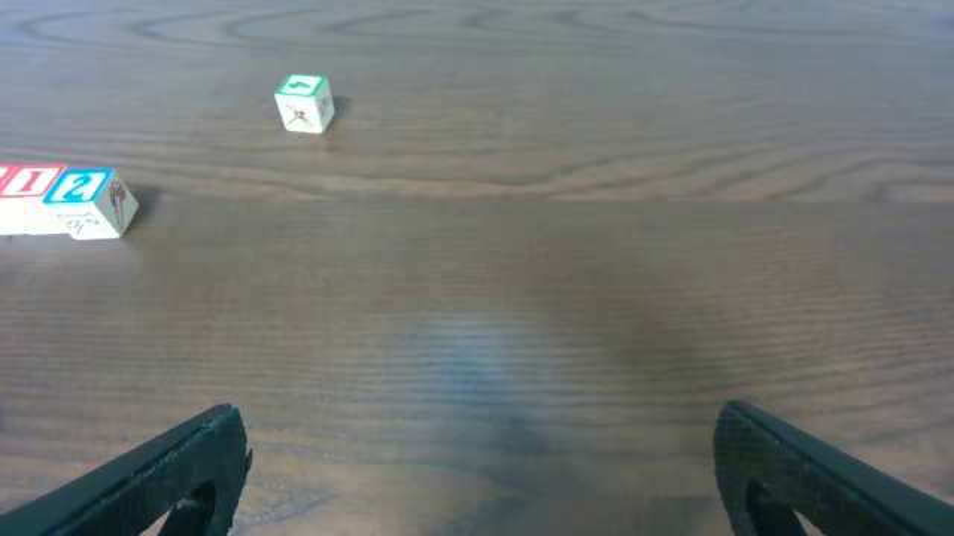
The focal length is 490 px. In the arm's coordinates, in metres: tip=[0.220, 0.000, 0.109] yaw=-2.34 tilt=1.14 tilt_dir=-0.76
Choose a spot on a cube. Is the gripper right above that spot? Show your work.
Cube: at (27, 180)
Going straight down, the gripper lands: below the picture
Gap right in the picture ≈ -0.260 m
Gap up in the picture ≈ 0.181 m
Picture right, in the arm's axes = (cos(yaw), sin(yaw)) = (cos(-2.34), sin(-2.34)) = (-0.696, -0.718)
Picture up, in the arm's axes = (-sin(yaw), cos(yaw)) = (0.718, -0.696)
Move = gap right × picture right + gap up × picture up = -0.260 × (-0.696, -0.718) + 0.181 × (0.718, -0.696) = (0.311, 0.061) m
Target = tip + move = (0.220, 0.000) + (0.311, 0.061) = (0.531, 0.061) m
Length of the move = √(0.311² + 0.061²) = 0.317 m
Lined up (within 0.02 m)? 0.317 ≥ 0.02, so no
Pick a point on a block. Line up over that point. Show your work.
Block: at (303, 96)
Going straight down, the gripper lands: below the picture
Gap right in the picture ≈ -0.120 m
Gap up in the picture ≈ 0.271 m
Picture right, in the arm's axes = (cos(yaw), sin(yaw)) = (cos(-2.34), sin(-2.34)) = (-0.696, -0.718)
Picture up, in the arm's axes = (-sin(yaw), cos(yaw)) = (0.718, -0.696)
Move = gap right × picture right + gap up × picture up = -0.120 × (-0.696, -0.718) + 0.271 × (0.718, -0.696) = (0.278, -0.102) m
Target = tip + move = (0.220, 0.000) + (0.278, -0.102) = (0.498, -0.102) m
Length of the move = √(0.278² + (-0.102)²) = 0.296 m
Lined up before the move (within 0.02 m)? 0.296 ≥ 0.02, so no
